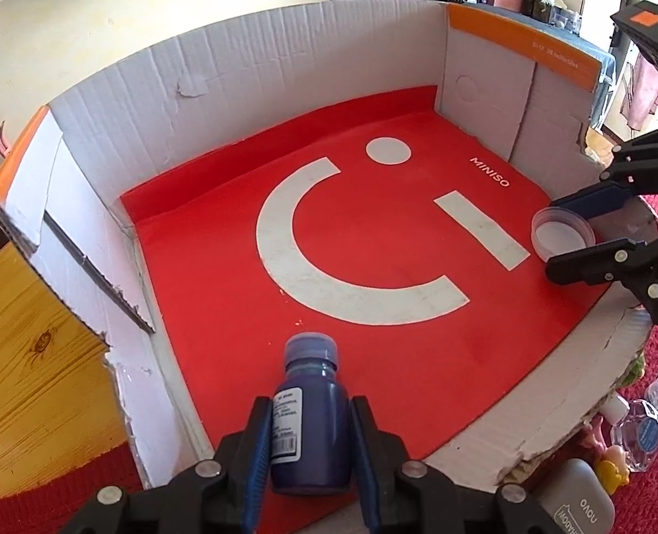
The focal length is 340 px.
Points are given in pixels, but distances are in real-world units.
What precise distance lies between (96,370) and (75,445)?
44mm

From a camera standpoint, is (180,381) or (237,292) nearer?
(180,381)

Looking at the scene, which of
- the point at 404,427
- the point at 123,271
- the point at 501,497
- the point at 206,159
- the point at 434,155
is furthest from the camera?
the point at 434,155

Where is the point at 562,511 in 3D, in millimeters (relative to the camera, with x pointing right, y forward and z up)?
(95, 80, -89)

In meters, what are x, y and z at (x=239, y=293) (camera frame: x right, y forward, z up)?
(-0.045, 0.163, -0.013)

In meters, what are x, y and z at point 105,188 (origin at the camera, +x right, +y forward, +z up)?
(-0.132, 0.166, 0.053)

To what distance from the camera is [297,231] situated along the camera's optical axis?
187mm

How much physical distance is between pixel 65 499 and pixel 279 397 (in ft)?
0.446

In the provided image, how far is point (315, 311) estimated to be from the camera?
155mm

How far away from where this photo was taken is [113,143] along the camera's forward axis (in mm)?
154

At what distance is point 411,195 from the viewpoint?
0.203 meters

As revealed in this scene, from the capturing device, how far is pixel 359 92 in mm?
225

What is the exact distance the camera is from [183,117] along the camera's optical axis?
0.173 metres

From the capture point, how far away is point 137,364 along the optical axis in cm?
11.4

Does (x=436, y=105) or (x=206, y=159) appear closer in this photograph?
(x=206, y=159)

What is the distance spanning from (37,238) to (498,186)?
0.247 metres

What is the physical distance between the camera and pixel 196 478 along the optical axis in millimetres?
61

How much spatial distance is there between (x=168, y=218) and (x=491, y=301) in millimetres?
196

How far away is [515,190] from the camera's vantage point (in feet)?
0.673

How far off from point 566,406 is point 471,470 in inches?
1.64

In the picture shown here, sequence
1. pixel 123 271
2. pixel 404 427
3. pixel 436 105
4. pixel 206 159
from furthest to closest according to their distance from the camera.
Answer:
pixel 436 105, pixel 206 159, pixel 123 271, pixel 404 427

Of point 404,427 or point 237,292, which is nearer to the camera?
point 404,427

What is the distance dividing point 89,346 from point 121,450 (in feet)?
0.229
